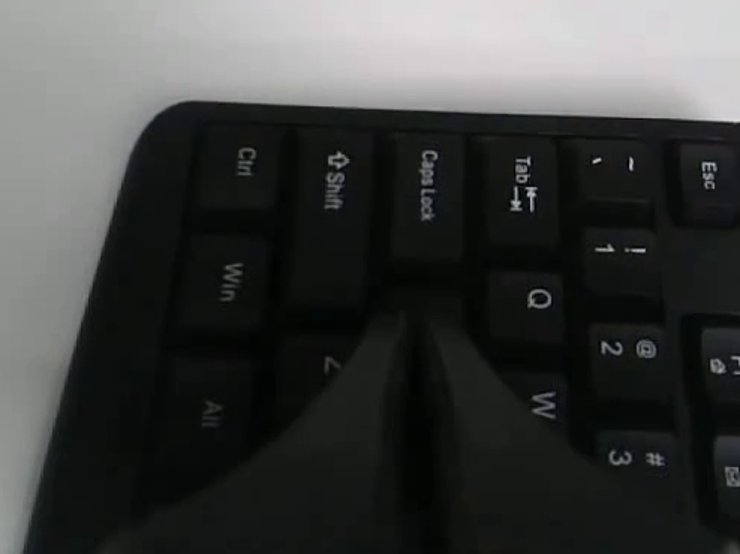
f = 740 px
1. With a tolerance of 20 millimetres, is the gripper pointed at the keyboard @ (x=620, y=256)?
No.
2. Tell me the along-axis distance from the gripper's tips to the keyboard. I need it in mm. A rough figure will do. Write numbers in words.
Thirty millimetres.
